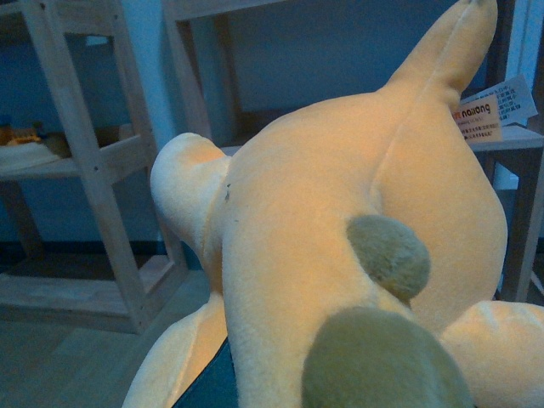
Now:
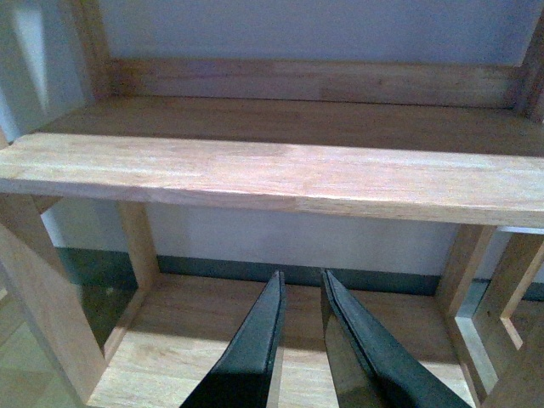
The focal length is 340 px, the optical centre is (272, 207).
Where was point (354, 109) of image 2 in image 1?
hidden
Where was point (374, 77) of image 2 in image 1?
hidden
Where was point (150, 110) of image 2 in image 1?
hidden
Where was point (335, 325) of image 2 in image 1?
on the gripper
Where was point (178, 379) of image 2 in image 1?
out of view
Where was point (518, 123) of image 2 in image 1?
out of view
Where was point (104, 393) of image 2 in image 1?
out of view
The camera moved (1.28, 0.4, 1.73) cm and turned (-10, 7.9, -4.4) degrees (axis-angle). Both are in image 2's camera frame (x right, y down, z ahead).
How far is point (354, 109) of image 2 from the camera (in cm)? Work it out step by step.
Match in image 1: hidden, so can't triangulate
Depth ≈ 49.3 cm
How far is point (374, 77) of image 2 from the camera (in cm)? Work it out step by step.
Match in image 1: hidden, so can't triangulate
Depth ≈ 49.7 cm
